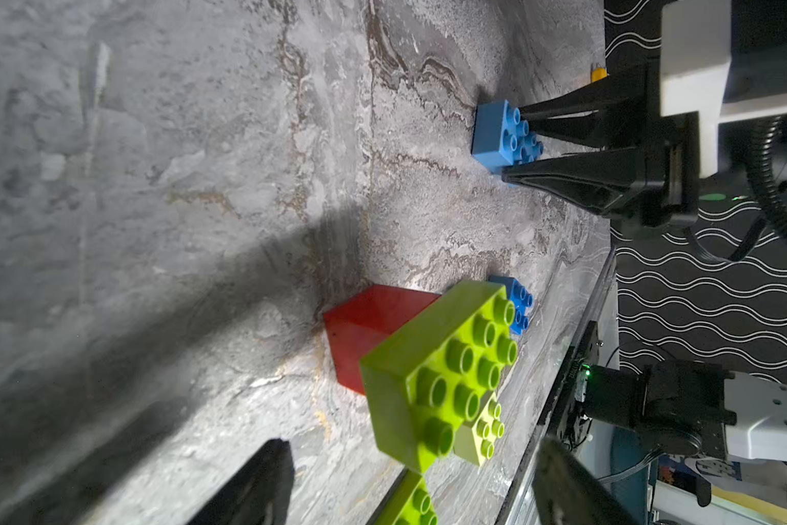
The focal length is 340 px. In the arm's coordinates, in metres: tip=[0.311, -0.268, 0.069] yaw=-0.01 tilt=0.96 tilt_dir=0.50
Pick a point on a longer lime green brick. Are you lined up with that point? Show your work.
Longer lime green brick: at (430, 371)
Spot straight below the gripper: (400, 451)
Gap right in the picture ≈ 0.007 m
Gap up in the picture ≈ 0.021 m
Picture right, in the arm's axes = (cos(yaw), sin(yaw)) = (cos(-0.01), sin(-0.01)) = (1.000, -0.010)
Picture up, in the arm's axes = (-sin(yaw), cos(yaw)) = (0.010, 1.000)
Move = gap right × picture right + gap up × picture up = 0.007 × (1.000, -0.010) + 0.021 × (0.010, 1.000) = (0.007, 0.021) m
Goal = tip + move = (0.311, -0.268) + (0.007, 0.021) = (0.318, -0.247) m
Length of the move = √(0.007² + 0.021²) = 0.022 m
Lined up (within 0.02 m)? 0.022 ≥ 0.02, so no
